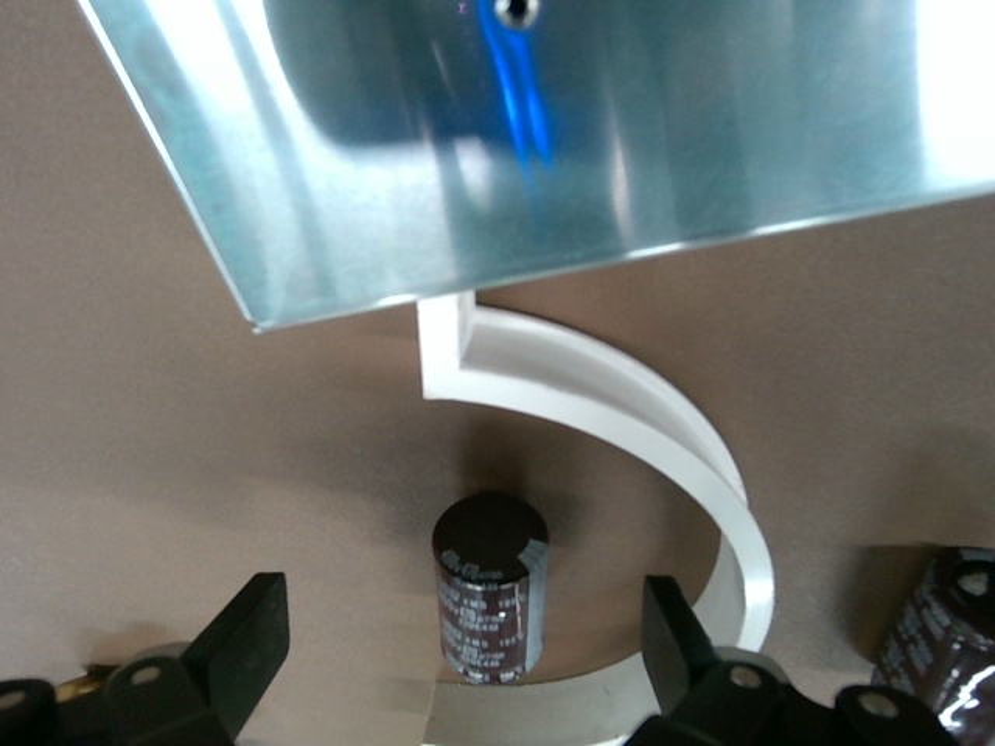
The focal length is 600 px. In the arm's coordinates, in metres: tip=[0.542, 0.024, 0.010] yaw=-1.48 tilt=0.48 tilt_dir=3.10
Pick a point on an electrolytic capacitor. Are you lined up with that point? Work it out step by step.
Electrolytic capacitor: at (488, 589)
Spot straight below the gripper: (464, 607)
Error right in the image ~ 0.009 m
Error up in the image ~ 0.020 m
Image right, in the arm's axes = (cos(yaw), sin(yaw)) = (cos(-1.48), sin(-1.48)) = (0.091, -0.996)
Image up, in the arm's axes = (-sin(yaw), cos(yaw)) = (0.996, 0.091)
Move = error right * image right + error up * image up = 0.009 * (0.091, -0.996) + 0.020 * (0.996, 0.091) = (0.021, -0.007) m
New position = tip + move = (0.542, 0.024) + (0.021, -0.007) = (0.563, 0.017) m
Distance to move = sqrt(0.021**2 + (-0.007)**2) = 0.022 m
Lined up (within 0.02 m)? 0.022 >= 0.02, so no
